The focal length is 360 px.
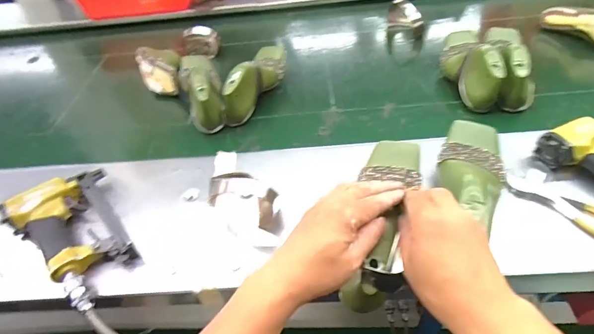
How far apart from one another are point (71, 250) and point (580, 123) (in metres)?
0.735

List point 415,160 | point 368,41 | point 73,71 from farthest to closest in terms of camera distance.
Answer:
point 73,71
point 368,41
point 415,160

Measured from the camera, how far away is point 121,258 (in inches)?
18.60

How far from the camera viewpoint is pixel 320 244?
1.032 ft

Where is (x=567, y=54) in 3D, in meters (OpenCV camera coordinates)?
(0.668, -0.278, 0.884)

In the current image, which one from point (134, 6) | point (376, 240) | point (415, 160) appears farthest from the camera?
point (134, 6)

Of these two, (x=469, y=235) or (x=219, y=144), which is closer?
(x=469, y=235)

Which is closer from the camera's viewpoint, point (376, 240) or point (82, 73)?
point (376, 240)

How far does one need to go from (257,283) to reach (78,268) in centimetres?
28.6

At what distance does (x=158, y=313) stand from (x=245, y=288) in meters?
0.851

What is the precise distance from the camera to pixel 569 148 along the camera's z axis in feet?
1.658

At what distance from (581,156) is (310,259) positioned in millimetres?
440

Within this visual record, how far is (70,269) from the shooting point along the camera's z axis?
0.456 meters

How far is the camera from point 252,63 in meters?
0.736

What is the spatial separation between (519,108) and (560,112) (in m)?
0.084

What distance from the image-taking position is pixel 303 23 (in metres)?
1.107

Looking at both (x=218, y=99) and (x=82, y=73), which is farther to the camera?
(x=82, y=73)

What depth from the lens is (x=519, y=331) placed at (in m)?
0.265

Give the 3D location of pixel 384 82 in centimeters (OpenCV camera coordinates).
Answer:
(19.7, -18.9, 80.4)

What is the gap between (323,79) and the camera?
81.9 cm

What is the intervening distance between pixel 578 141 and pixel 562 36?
0.530 metres

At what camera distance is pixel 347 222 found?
0.323 meters

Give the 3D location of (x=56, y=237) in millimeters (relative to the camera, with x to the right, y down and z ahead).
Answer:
(-339, 99, 506)
